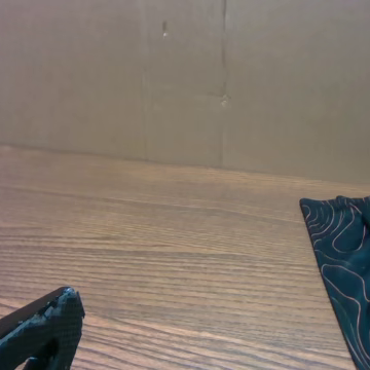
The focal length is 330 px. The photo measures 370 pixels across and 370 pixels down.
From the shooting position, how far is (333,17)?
0.478 metres

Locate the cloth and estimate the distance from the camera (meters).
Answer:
(346, 260), 0.379 meters

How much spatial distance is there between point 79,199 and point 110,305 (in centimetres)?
23.8

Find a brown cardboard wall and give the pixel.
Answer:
(219, 71)

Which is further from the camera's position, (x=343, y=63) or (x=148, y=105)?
(x=148, y=105)

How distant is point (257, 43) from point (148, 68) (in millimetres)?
195

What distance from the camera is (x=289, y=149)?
0.587 m

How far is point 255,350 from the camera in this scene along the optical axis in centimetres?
28.5

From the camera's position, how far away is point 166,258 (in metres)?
0.406

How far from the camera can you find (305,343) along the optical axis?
0.287 meters

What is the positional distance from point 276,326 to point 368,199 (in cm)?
29.4

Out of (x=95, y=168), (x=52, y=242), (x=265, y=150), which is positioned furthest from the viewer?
(x=95, y=168)

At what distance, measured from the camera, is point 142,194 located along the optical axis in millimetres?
554

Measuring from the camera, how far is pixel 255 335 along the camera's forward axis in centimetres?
29.9

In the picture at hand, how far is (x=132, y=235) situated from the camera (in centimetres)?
45.2

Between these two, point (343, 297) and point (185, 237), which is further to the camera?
point (185, 237)

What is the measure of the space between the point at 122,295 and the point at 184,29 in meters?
0.424

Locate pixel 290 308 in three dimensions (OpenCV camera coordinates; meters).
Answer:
(0.106, 0.125, 0.324)

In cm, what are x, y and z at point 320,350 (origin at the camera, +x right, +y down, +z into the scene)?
(11.9, 14.6, 28.0)
